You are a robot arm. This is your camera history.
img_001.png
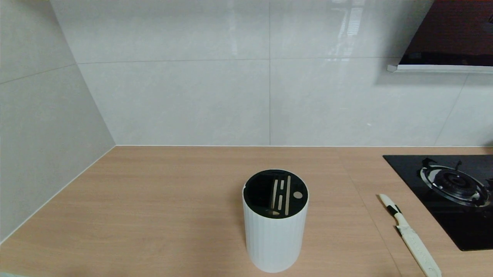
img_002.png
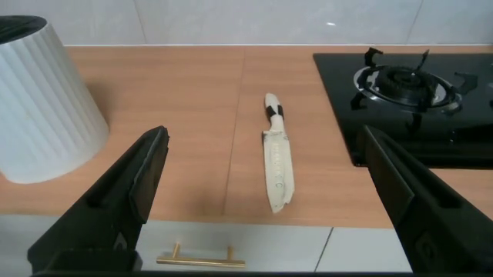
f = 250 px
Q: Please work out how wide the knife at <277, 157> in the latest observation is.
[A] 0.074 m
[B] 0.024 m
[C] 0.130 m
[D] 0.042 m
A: D
